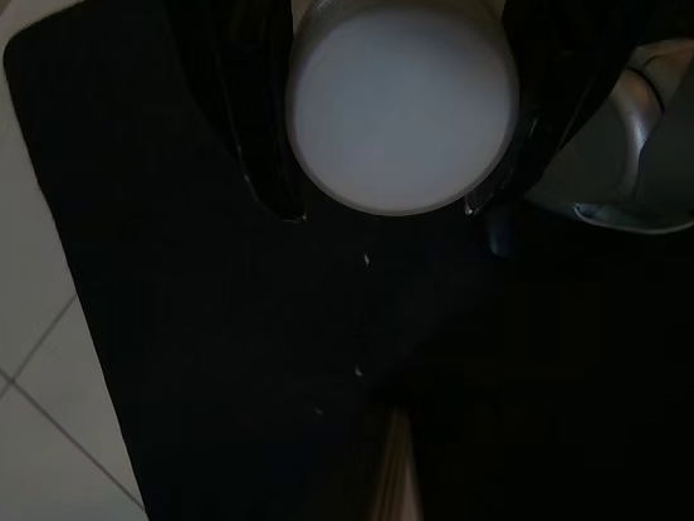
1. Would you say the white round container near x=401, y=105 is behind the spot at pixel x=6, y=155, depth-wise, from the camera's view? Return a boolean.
false
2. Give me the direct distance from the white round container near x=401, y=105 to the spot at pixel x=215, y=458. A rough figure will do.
Around 0.61 m.
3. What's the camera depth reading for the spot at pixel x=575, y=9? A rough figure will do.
About 0.07 m from the camera.
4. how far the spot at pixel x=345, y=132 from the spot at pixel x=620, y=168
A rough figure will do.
They're about 0.26 m apart.
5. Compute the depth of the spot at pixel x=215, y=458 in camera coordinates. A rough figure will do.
Somewhere near 0.60 m.
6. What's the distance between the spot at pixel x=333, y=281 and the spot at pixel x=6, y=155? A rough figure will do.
Straight line: 0.49 m.
